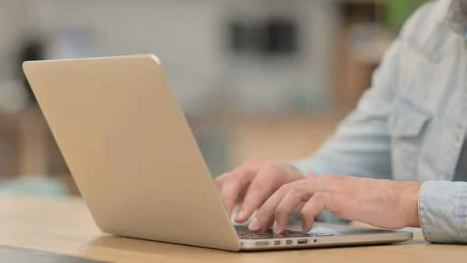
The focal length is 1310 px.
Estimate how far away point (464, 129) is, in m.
1.79
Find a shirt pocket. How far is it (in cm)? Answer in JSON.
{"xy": [406, 137], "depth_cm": 192.3}
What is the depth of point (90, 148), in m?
1.45
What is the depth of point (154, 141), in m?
1.33
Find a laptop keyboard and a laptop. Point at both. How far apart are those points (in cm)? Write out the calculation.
Laptop keyboard: pixel (272, 235), depth ≈ 141.6 cm
Laptop: pixel (151, 158), depth ≈ 135.0 cm
Gap across the image ≈ 15.2 cm
Depth gap = 141.6 - 135.0 = 6.6 cm
Distance = sqrt(gap across the image^2 + depth gap^2) = sqrt(15.2^2 + 6.6^2) = 16.6 cm
